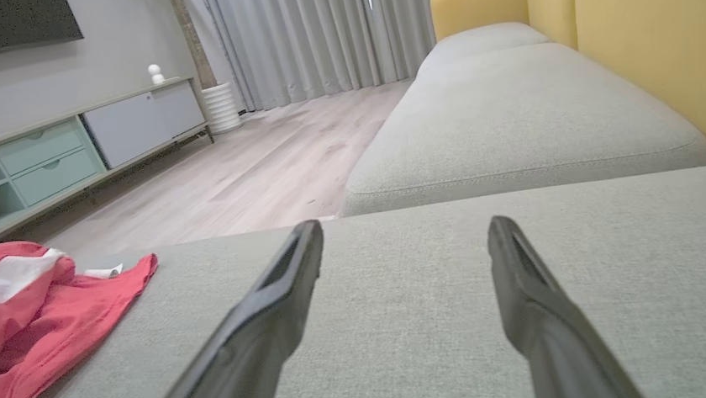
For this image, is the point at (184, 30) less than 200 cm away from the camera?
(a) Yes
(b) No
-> (b) No
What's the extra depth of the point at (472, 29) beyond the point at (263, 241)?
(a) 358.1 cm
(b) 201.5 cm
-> (b) 201.5 cm
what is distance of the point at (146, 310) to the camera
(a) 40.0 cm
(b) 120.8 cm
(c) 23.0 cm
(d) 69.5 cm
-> (a) 40.0 cm
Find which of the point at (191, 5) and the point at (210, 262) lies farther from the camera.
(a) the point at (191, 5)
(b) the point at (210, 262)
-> (a) the point at (191, 5)
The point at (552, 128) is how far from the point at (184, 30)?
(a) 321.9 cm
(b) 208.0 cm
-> (a) 321.9 cm
